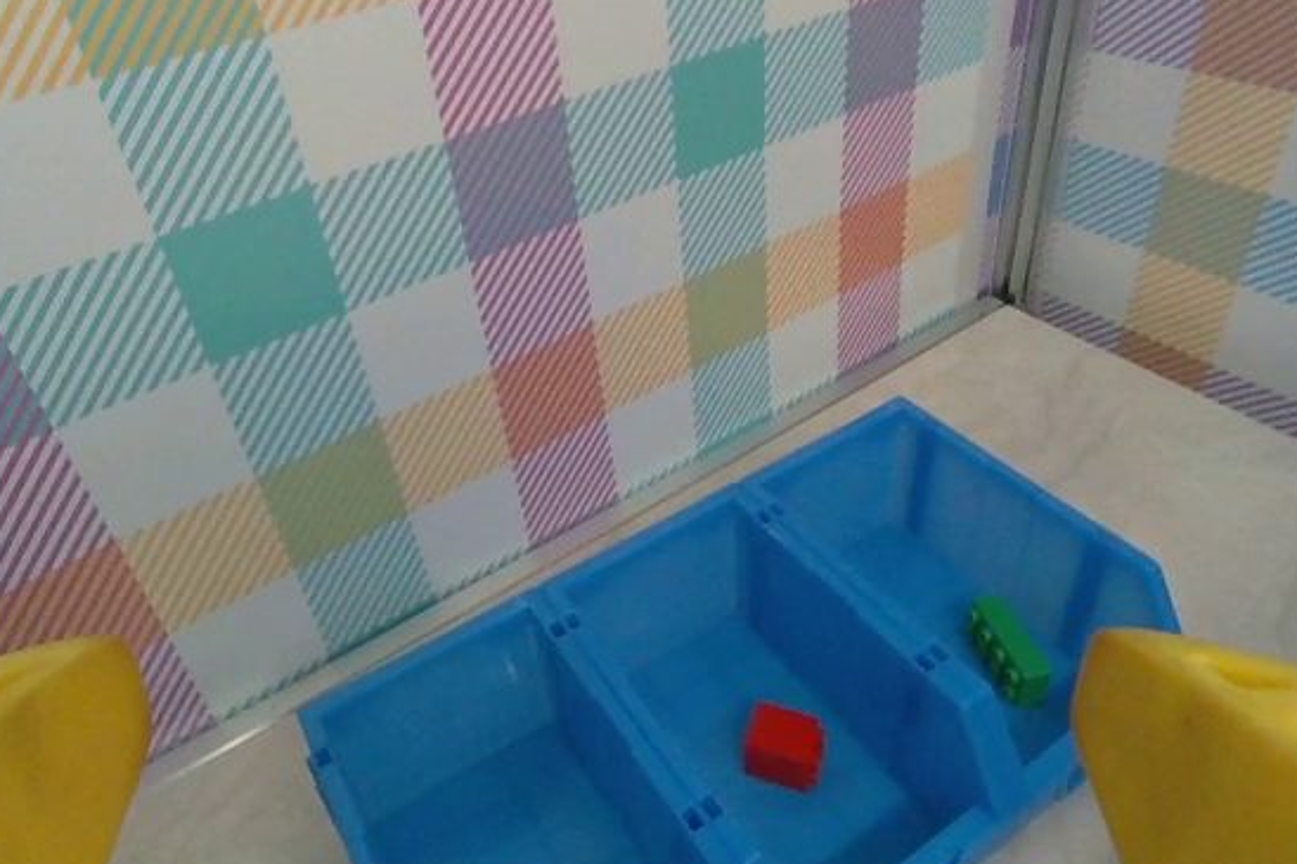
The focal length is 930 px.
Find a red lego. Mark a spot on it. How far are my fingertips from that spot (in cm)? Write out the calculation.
Where the fingertips would meet: at (607, 686), depth: about 9.3 cm
Red lego: at (784, 739), depth: about 55.2 cm
Ahead = object depth - fingertip depth = 55.2 - 9.3 = 45.9 cm
Right of the fingertips: about 11.0 cm
Down from the fingertips: about 20.7 cm
Distance = sqrt(ahead^2 + right^2 + down^2) = sqrt(45.9^2 + 11.0^2 + 20.7^2) = 51.5 cm
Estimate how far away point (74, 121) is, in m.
0.455
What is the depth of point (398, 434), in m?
0.646
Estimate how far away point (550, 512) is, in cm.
76.6
